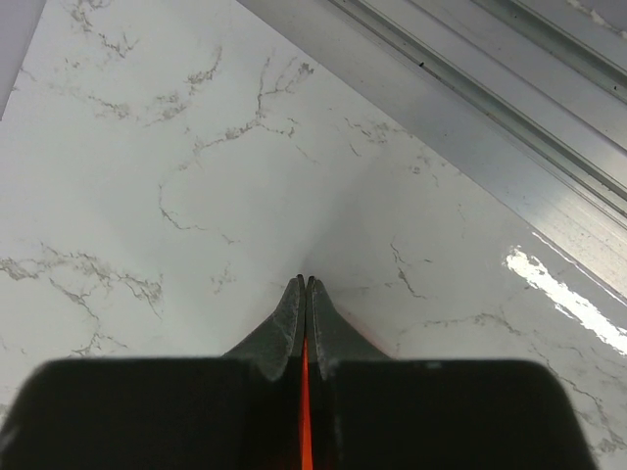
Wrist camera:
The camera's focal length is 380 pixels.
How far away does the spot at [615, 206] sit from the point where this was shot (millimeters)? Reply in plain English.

About 126 millimetres from the camera.

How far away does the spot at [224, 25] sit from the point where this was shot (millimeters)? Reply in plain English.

About 153 millimetres from the camera.

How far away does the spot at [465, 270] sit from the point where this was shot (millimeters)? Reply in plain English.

About 134 millimetres from the camera.

